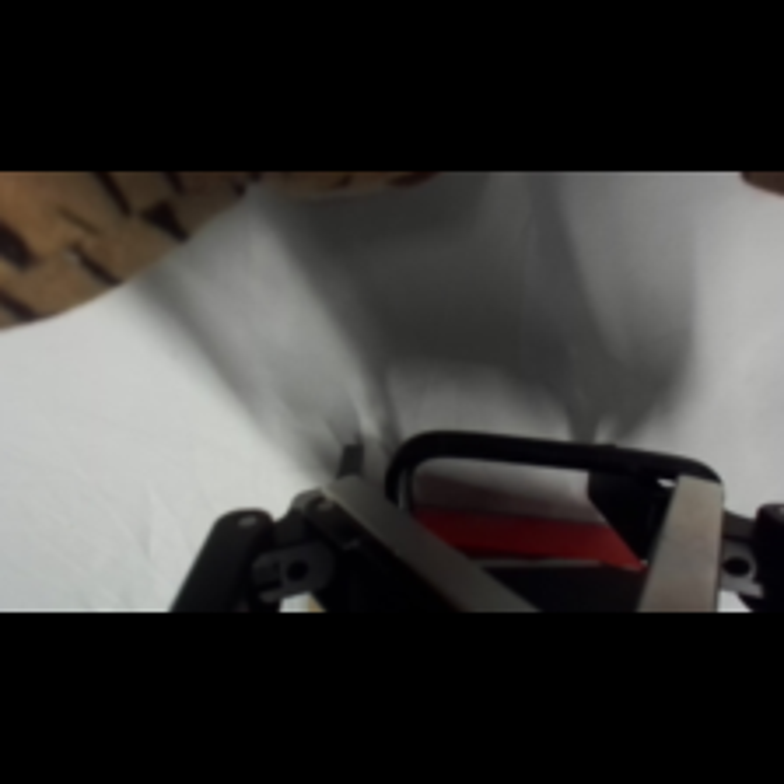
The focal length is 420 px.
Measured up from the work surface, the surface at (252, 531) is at 2.5 inches.
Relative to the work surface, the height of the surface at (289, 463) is 0.0 inches.
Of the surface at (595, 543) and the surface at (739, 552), the surface at (595, 543) is lower.
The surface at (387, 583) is 2.9 inches above the work surface.
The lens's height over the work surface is 4.9 inches.
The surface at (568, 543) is 0.7 inches above the work surface.
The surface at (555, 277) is 0.0 inches above the work surface.
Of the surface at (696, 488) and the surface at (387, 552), the surface at (387, 552) is higher.
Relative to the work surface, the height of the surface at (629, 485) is 1.4 inches.
